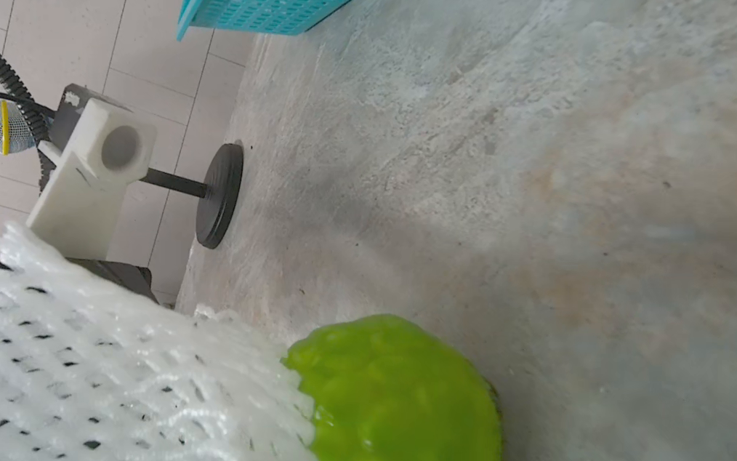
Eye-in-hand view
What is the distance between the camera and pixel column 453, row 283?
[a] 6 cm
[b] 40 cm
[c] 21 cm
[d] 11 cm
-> [c] 21 cm
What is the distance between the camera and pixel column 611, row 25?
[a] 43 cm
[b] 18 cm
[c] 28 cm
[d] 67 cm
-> [b] 18 cm
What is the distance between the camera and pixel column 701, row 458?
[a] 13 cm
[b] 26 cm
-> [a] 13 cm
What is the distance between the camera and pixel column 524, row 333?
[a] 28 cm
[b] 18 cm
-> [b] 18 cm
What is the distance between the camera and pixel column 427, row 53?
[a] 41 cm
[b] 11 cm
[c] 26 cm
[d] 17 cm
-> [c] 26 cm
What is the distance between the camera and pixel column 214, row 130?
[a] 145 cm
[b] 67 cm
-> [b] 67 cm
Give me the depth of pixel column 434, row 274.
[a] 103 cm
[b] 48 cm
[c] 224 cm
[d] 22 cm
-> [d] 22 cm
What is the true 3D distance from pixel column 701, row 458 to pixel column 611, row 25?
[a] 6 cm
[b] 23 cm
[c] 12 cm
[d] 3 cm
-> [c] 12 cm
